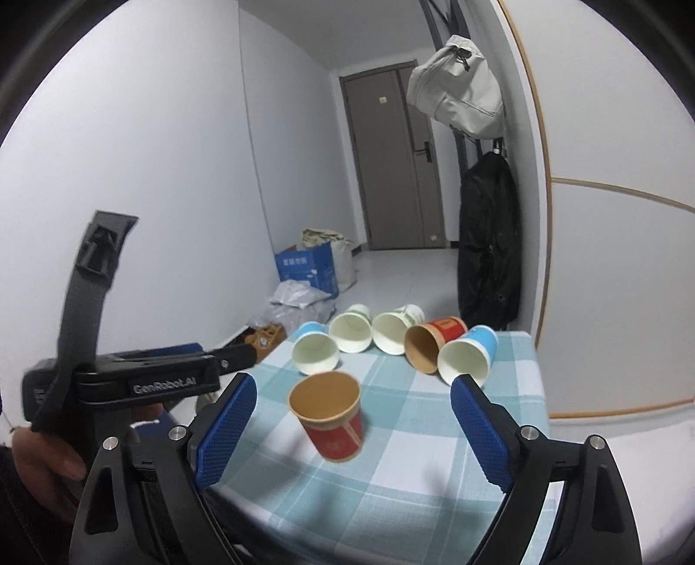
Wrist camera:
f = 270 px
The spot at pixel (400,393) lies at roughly 335 millimetres from the camera.
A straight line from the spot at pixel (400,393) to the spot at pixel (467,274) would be 406 millimetres long.
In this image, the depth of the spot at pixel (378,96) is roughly 2081 millimetres.
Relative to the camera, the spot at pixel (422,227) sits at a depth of 2544 millimetres.
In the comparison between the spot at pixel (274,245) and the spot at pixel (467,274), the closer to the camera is the spot at pixel (467,274).
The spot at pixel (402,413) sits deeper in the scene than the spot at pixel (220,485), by 86 millimetres.
